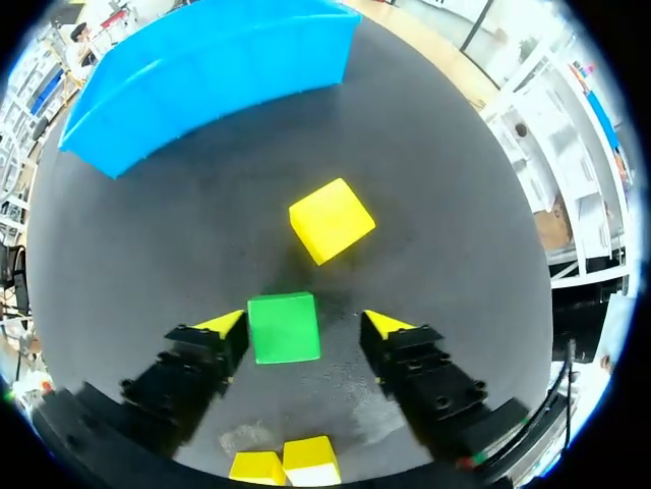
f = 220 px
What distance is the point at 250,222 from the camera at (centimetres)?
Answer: The depth is 12.0 cm.
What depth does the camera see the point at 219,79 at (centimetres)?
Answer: Estimated at 10.4 cm.
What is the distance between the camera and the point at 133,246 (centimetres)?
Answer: Roughly 11.3 cm.
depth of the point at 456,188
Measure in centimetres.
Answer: Maybe 12.9 cm.
